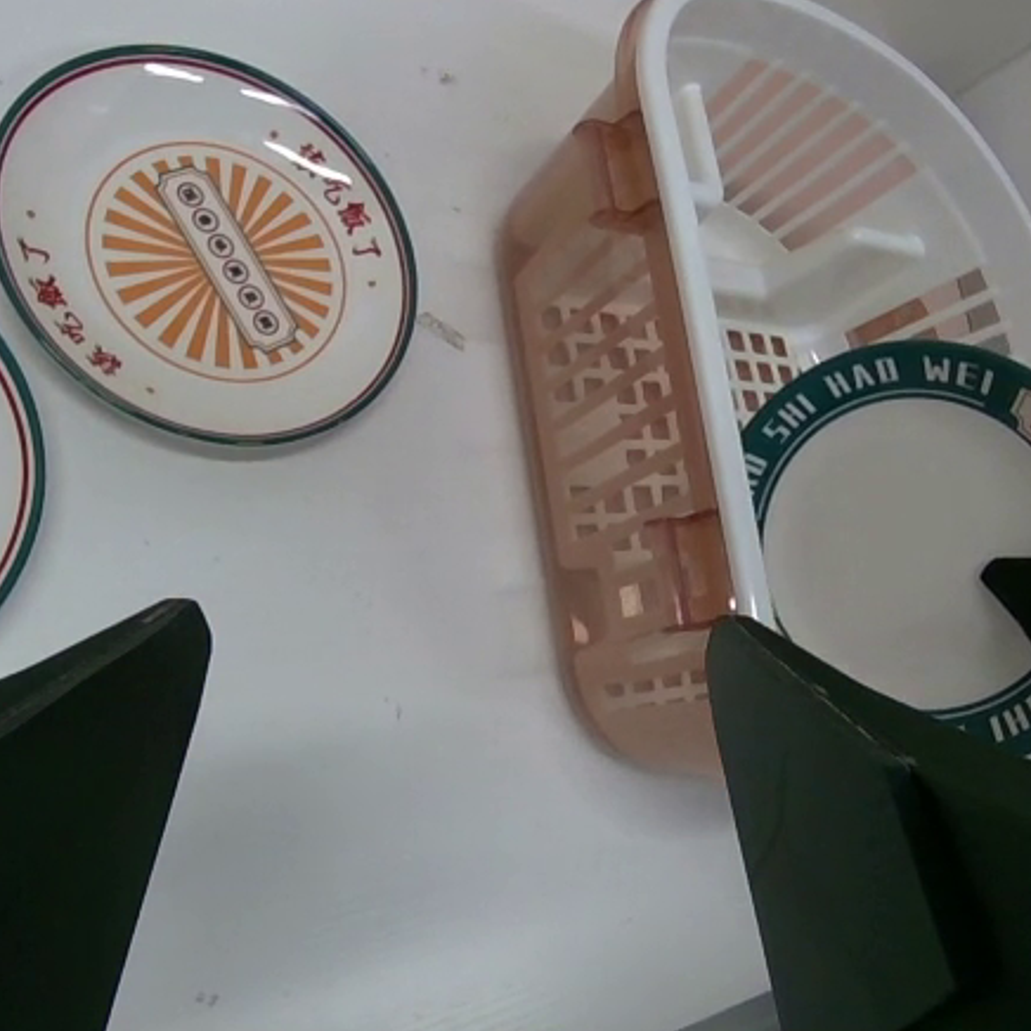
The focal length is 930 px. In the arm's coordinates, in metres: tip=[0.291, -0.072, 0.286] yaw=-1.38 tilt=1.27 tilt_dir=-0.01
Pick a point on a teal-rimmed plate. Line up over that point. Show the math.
Teal-rimmed plate: at (906, 464)
Where the gripper would land: (114, 749)
Error right in the image ≈ 0.289 m
Error up in the image ≈ 0.127 m
Image right, in the arm's axes = (cos(yaw), sin(yaw)) = (cos(-1.38), sin(-1.38)) = (0.190, -0.982)
Image up, in the arm's axes = (-sin(yaw), cos(yaw)) = (0.982, 0.190)
Move = error right × image right + error up × image up = 0.289 × (0.190, -0.982) + 0.127 × (0.982, 0.190) = (0.180, -0.260) m
Target = tip + move = (0.291, -0.072) + (0.180, -0.260) = (0.471, -0.332) m
Length of the move = √(0.180² + (-0.260)²) = 0.316 m
Lined up before moving (within 0.02 m)? 0.316 ≥ 0.02, so no
